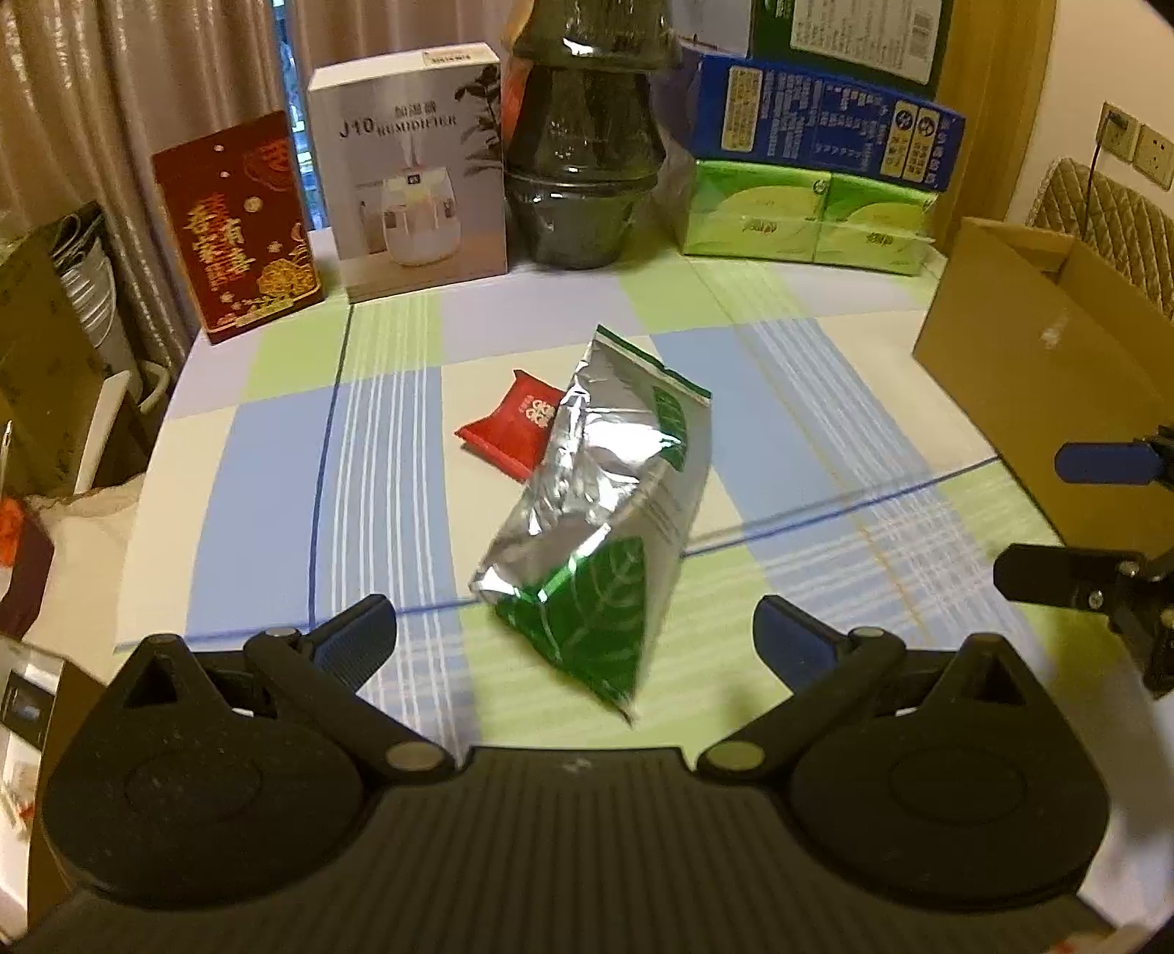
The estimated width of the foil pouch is 8cm.
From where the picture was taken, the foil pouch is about 21cm away.
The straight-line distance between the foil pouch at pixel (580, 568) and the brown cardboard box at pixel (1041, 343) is 32cm.
